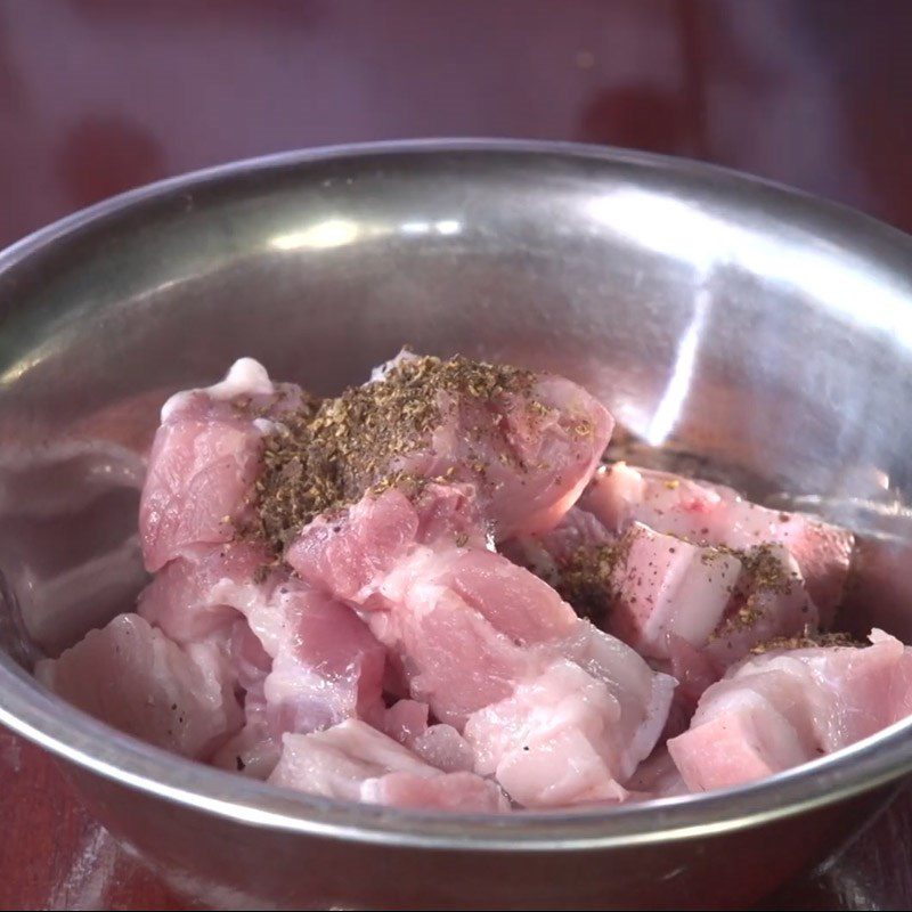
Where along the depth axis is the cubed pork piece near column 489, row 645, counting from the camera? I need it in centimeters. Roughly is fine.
Close to 42 cm.

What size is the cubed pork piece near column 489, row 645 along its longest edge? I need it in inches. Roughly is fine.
around 3 in

